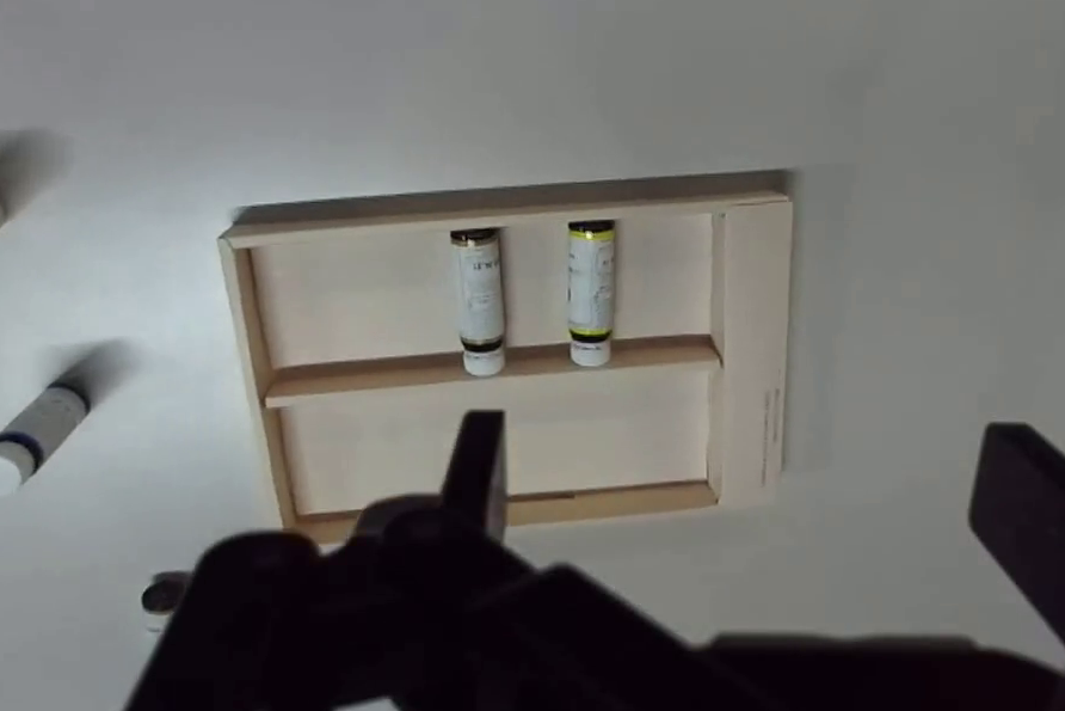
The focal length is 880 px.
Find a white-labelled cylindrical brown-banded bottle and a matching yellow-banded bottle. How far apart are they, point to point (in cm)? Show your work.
White-labelled cylindrical brown-banded bottle: pixel (480, 295), depth ≈ 45.1 cm
Matching yellow-banded bottle: pixel (592, 284), depth ≈ 45.7 cm
Offset in the image plane ≈ 5.8 cm
Depth offset = 45.7 - 45.1 = 0.6 cm
Total distance = √(offset in the image plane² + depth offset²) = √(5.8² + 0.6²) = 5.8 cm
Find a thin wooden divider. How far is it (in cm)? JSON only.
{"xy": [351, 379], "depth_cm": 46.9}
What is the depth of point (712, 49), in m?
0.448
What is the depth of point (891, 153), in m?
0.482
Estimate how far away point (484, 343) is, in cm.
46.2
